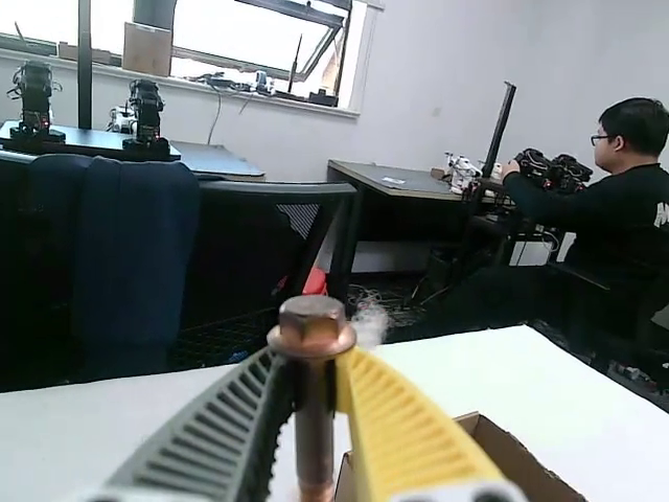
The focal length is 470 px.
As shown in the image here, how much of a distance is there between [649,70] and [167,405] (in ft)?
8.825

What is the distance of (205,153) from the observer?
1.812 m

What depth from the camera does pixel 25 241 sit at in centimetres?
48.0

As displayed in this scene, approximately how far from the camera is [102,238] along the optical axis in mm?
465

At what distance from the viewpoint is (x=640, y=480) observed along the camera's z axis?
0.451 meters

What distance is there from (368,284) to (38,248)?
2240 mm

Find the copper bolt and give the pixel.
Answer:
(312, 325)

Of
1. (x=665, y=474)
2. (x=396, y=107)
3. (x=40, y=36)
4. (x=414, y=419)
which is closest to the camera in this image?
(x=414, y=419)

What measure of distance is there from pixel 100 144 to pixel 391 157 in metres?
1.711

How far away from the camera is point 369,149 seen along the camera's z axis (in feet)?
7.996

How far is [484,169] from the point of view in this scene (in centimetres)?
224.2

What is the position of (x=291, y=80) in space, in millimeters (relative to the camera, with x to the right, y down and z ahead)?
(-208, -793, 2184)

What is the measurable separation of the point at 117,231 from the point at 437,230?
227.8 cm

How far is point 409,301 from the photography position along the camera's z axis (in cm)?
258.8

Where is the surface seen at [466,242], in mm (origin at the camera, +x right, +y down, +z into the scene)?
(618, -46, 2231)

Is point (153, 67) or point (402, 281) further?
point (402, 281)

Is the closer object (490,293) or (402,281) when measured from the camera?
(490,293)

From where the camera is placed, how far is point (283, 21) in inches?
82.00
